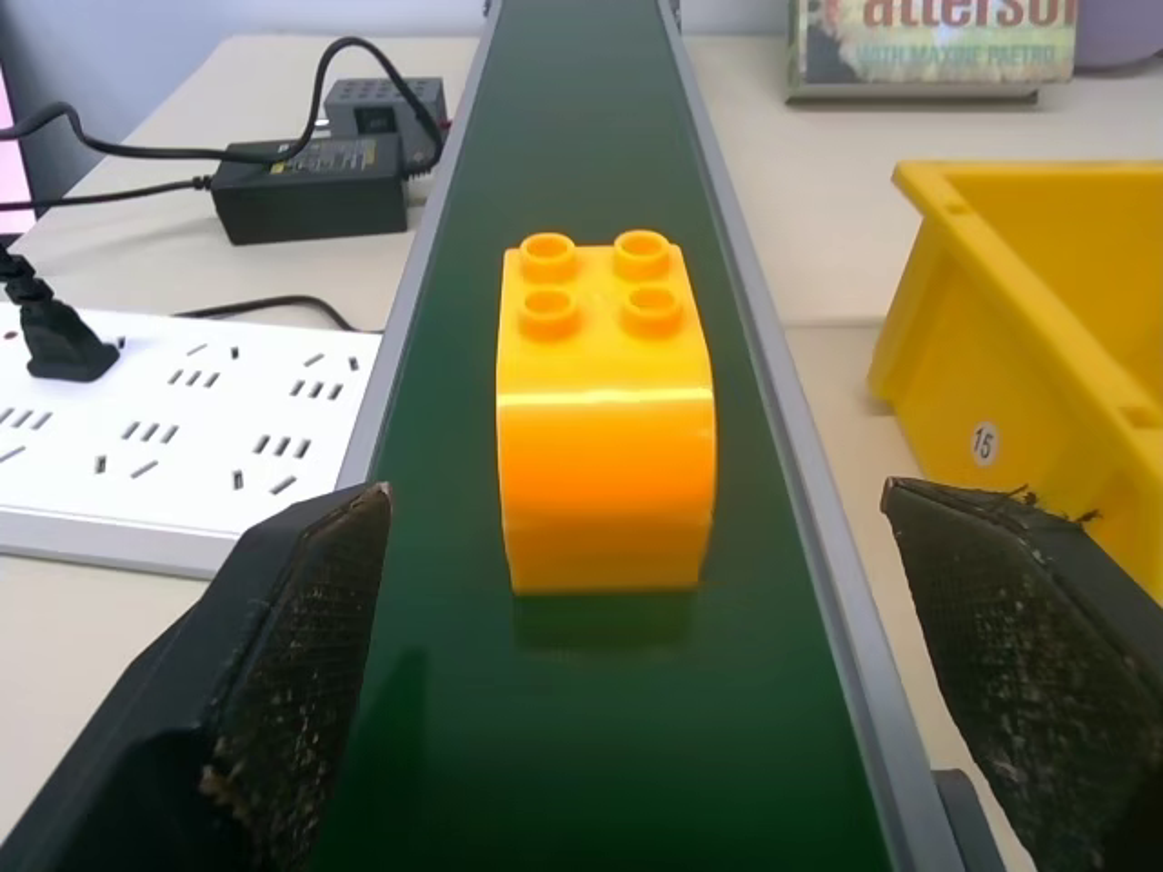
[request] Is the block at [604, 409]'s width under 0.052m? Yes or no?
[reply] yes
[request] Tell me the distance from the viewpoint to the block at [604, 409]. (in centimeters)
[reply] 10.6
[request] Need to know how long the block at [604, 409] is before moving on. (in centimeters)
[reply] 6.3
